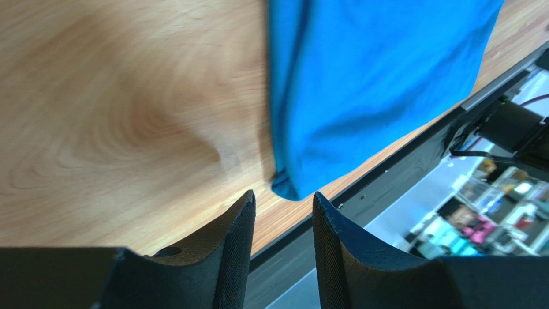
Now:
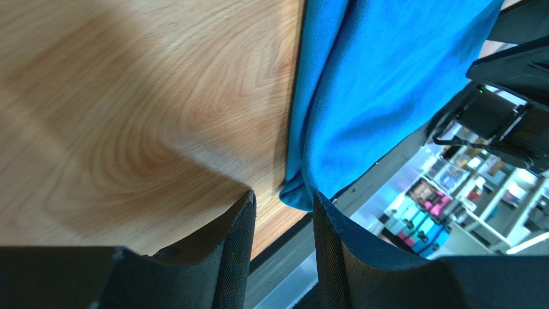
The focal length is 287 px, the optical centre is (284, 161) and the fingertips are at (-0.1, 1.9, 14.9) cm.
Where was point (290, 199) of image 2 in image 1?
[280, 189]
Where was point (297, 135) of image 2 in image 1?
[275, 128]
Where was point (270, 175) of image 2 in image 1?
[259, 165]
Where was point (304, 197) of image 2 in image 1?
[290, 187]
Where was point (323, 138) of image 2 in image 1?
[302, 129]
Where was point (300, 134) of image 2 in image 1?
[277, 126]
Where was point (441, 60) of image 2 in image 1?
[438, 61]
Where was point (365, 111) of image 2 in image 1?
[347, 108]
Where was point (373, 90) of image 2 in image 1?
[353, 87]
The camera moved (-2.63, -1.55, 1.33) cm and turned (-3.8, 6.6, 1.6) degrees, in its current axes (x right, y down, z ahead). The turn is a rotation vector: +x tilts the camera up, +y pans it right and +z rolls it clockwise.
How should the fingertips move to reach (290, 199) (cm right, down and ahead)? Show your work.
Same point in image 1: (280, 189)
Lens distortion: small
Without the rotation = (280, 189) rotated by (3.8, -6.6, -1.6) degrees = (247, 171)
Disparity in x = 247 - 290 = -43 px
Pixels from centre = 247 - 284 = -37 px
Depth = (focal length · move right - pixels from centre · move ahead) / disparity = (287 · (-2.63) - (-37) · 1.33) / (-43) = (-754.81 - (-49.21)) / (-43) = -705.6 / (-43) = 16.4 cm
Right of the camera = (x - centre x) · depth / focal length = (290 - 284) · 16.4 / 287 = 0.3 cm
Down from the camera = (y - centre y) · depth / focal length = (199 - 161) · 16.4 / 287 = 2.2 cm
Offset = (right, down, depth) - fingertips = (0.3, 2.2, 16.4) - (-0.1, 1.9, 14.9) = (0.4, 0.3, 1.5) cm
Would the fingertips close on that exact spot? maybe
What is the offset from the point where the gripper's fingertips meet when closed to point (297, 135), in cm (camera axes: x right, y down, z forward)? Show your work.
Same point in image 1: (275, 128)
Lens distortion: small
Without the rotation = (275, 128) rotated by (3.8, -6.6, -1.6) degrees = (240, 109)
Disparity in x = 240 - 297 = -57 px
Pixels from centre = 240 - 284 = -44 px
Depth = (focal length · move right - pixels from centre · move ahead) / disparity = (287 · (-2.63) - (-44) · 1.33) / (-57) = (-754.81 - (-58.52)) / (-57) = -696.29 / (-57) = 12.2 cm
Right of the camera = (x - centre x) · depth / focal length = (297 - 284) · 12.2 / 287 = 0.6 cm
Down from the camera = (y - centre y) · depth / focal length = (135 - 161) · 12.2 / 287 = -1.1 cm
Offset = (right, down, depth) - fingertips = (0.6, -1.1, 12.2) - (-0.1, 1.9, 14.9) = (0.7, -3.0, -2.7) cm
Would the fingertips close on that exact spot? no
